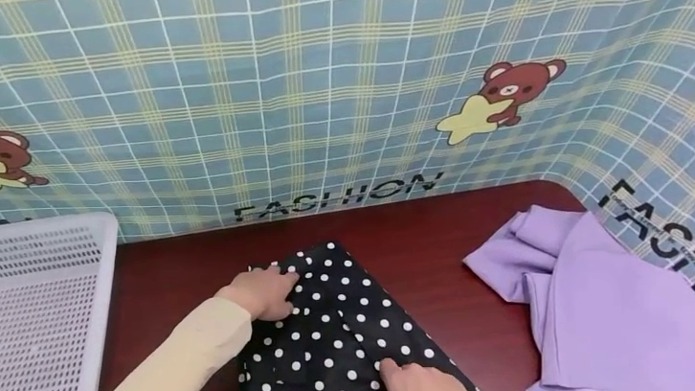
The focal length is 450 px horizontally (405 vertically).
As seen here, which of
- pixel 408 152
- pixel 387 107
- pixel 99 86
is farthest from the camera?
pixel 408 152

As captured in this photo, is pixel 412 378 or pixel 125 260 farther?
pixel 125 260

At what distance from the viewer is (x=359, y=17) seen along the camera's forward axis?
0.443 metres

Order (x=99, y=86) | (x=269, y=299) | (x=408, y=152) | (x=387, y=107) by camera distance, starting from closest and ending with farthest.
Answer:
(x=99, y=86), (x=269, y=299), (x=387, y=107), (x=408, y=152)

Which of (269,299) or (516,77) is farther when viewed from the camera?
(516,77)

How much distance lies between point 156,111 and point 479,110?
401 mm

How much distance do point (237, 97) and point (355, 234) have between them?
1.174 ft

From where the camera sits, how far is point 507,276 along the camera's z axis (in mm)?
660

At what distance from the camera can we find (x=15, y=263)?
61.1 centimetres

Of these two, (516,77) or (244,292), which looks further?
(516,77)

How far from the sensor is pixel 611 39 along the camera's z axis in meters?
0.579

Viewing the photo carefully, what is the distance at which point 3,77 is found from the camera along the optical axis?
15.02 inches

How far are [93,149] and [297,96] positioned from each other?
0.808ft

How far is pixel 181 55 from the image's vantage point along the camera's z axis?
0.415 m

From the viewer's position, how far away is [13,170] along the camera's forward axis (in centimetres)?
49.6

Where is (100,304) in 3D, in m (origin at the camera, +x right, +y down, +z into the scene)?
(-0.294, 0.144, 0.497)

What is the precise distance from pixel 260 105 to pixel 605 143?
55.4 cm

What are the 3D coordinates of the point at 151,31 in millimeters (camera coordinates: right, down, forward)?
(-177, -164, 390)

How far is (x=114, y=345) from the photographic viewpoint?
1.867 feet

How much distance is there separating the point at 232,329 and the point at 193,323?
0.037m

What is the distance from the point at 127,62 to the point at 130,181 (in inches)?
7.87

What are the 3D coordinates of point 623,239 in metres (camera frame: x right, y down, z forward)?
(0.423, 0.077, 0.768)

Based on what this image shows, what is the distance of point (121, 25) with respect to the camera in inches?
14.90
